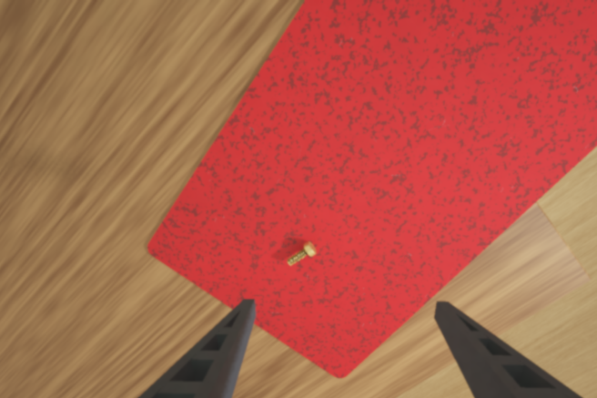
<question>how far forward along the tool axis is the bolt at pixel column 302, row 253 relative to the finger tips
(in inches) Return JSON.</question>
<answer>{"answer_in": 3.8}</answer>
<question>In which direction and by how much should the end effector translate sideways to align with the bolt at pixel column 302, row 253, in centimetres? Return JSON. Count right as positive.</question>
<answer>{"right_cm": -2.4}</answer>
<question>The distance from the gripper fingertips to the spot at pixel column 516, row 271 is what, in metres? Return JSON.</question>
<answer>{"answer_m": 0.183}</answer>
